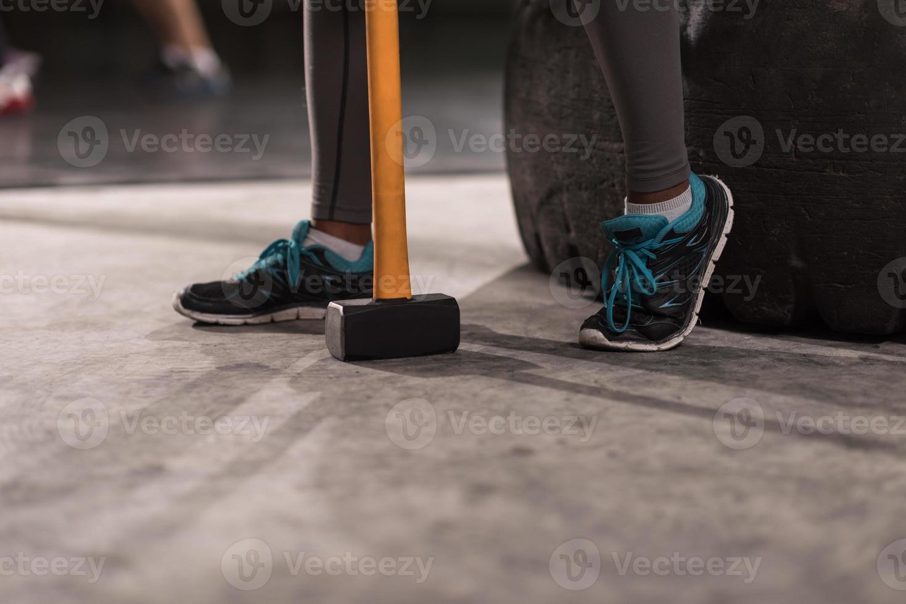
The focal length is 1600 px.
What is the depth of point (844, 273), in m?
1.874
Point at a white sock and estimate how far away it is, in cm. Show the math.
Position in the image: (333, 244)
Opposite edges: (308, 235), (361, 254)
Size in pixels = √((361 - 308)² + (254 - 235)²) = 56 px
Real size ≈ 7.0 cm
Distance from the camera = focal length × real size / size in pixels = 1600 × 7.0 / 56 = 200.0 cm
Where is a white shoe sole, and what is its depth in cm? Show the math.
Position in the image: (706, 281)
Opposite edges: (622, 349), (731, 193)
Size in pixels = √((731 - 622)² + (349 - 193)²) = 190 px
Real size ≈ 21.5 cm
Distance from the camera = focal length × real size / size in pixels = 1600 × 21.5 / 190 = 181.1 cm
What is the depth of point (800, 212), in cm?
187.3
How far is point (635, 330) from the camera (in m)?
1.827
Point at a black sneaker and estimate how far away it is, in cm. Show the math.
Position in the image: (280, 285)
Opposite edges: (173, 307), (372, 264)
Size in pixels = √((372 - 173)² + (307 - 264)²) = 204 px
Real size ≈ 25.4 cm
Distance from the camera = focal length × real size / size in pixels = 1600 × 25.4 / 204 = 199.2 cm
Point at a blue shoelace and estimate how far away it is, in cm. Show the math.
Position in the image: (628, 276)
Opposite edges: (612, 331), (639, 243)
Size in pixels = √((639 - 612)² + (331 - 243)²) = 92 px
Real size ≈ 10.5 cm
Distance from the camera = focal length × real size / size in pixels = 1600 × 10.5 / 92 = 182.6 cm
